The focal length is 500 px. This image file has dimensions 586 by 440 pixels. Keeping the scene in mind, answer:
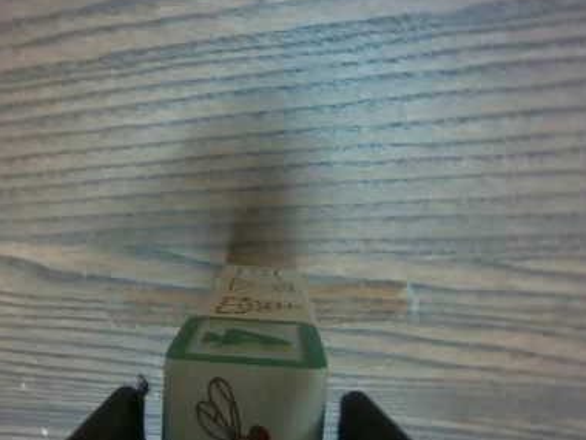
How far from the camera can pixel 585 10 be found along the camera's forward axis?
0.668 ft

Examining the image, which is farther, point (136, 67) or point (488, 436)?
point (488, 436)

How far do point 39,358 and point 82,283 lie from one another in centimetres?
4.0

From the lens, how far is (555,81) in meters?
0.206

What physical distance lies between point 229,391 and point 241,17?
0.519ft

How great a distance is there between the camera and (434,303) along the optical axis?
0.212 meters

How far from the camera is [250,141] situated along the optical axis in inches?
7.98

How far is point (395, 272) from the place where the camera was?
210mm

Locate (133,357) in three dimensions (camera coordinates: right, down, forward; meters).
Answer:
(-0.069, 0.059, 0.209)

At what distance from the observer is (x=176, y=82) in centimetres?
20.0

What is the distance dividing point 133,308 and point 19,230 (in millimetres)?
58

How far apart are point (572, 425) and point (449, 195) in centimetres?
11.3

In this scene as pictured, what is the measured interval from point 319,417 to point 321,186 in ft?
0.423

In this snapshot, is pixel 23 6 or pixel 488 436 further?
pixel 488 436

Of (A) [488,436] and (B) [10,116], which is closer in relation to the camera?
(B) [10,116]

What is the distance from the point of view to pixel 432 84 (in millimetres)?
204

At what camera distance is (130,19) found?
0.645ft

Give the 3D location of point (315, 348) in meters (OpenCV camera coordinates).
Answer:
(0.004, 0.025, 0.098)

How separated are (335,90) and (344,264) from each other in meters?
0.070

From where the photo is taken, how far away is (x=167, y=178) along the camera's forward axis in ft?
0.665

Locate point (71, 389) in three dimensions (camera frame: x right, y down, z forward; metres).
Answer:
(-0.097, 0.074, 0.209)
